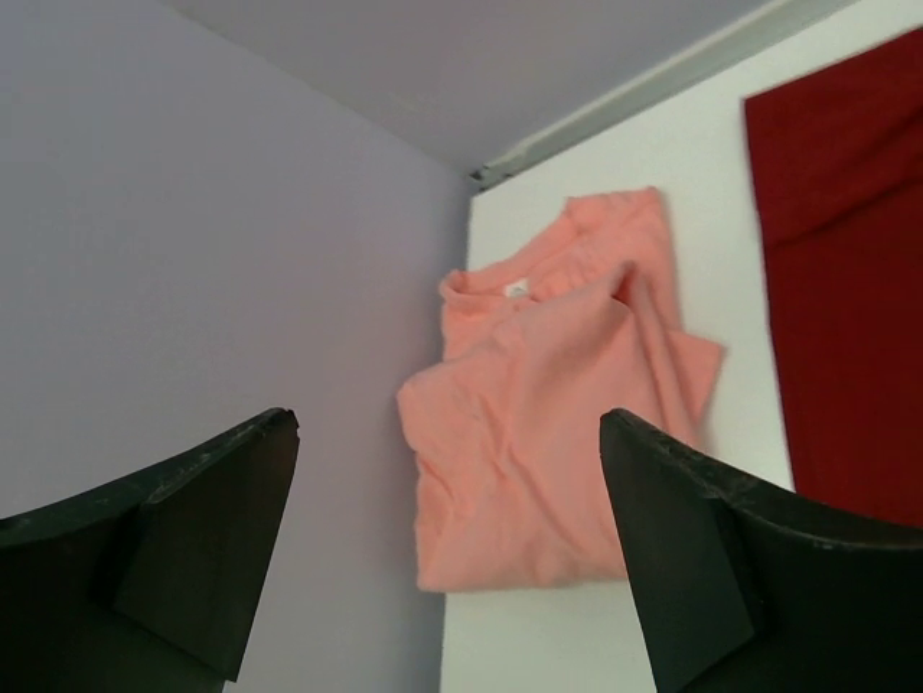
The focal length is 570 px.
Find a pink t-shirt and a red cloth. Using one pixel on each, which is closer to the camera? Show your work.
Pink t-shirt: at (563, 332), depth ~ 37.4 cm
Red cloth: at (834, 136), depth ~ 32.2 cm
Comparison: 32.2 < 37.4
Answer: red cloth
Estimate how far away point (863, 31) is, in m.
0.327
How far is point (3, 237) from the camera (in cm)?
33.4
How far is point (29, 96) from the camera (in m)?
0.353
